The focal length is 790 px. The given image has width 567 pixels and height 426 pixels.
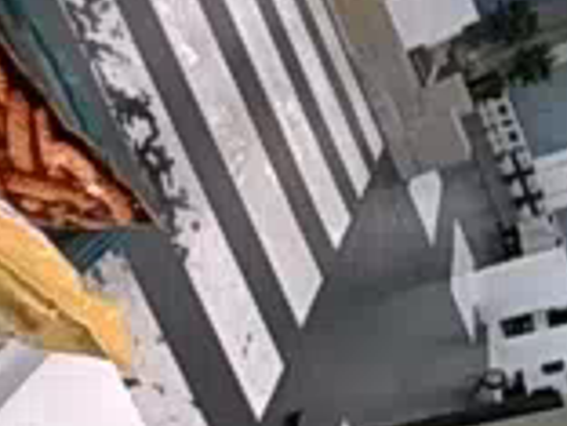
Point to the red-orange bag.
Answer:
[1,121]

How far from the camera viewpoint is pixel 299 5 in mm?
5526

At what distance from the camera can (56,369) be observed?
0.606 m

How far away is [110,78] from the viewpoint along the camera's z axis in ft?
8.366

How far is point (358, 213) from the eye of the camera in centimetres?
505.6

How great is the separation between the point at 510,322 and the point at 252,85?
4921 millimetres

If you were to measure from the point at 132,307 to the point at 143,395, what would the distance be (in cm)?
25.2

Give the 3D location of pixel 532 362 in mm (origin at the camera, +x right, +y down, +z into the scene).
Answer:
(2157, 1343, 7594)

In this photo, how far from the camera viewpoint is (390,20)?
7969 mm

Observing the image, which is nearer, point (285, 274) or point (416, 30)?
point (285, 274)

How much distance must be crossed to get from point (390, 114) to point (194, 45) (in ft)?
11.956

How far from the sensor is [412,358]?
508.4 cm

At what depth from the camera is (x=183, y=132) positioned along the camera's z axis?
9.761 ft

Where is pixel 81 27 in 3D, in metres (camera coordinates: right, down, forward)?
(-0.651, -0.601, 2.492)

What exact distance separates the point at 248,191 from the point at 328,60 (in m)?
2.572

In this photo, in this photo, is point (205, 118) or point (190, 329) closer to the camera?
point (190, 329)

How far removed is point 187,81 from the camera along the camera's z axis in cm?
317.0

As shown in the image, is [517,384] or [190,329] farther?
[517,384]
